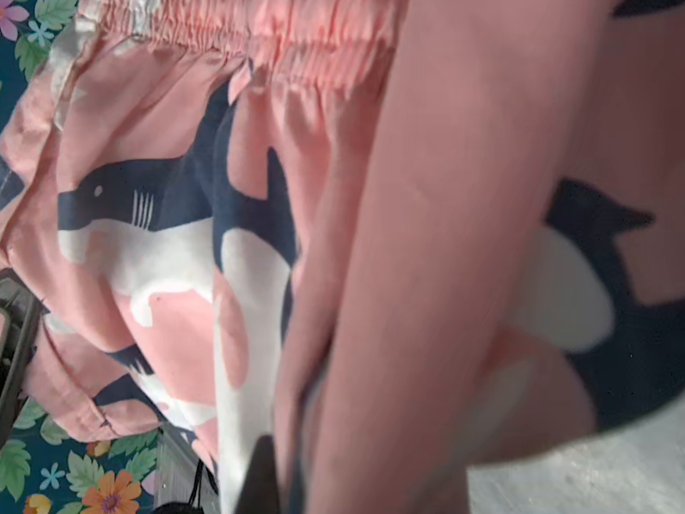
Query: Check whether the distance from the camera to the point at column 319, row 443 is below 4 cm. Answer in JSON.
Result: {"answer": false}
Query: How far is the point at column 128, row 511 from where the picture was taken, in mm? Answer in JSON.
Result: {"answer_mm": 842}
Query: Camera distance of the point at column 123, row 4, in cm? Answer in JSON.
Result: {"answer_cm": 16.4}
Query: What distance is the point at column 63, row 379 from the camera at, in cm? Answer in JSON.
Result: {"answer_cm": 22.2}
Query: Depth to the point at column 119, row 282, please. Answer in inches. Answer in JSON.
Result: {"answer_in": 7.1}
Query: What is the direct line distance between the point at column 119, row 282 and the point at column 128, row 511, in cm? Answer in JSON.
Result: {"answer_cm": 79.0}
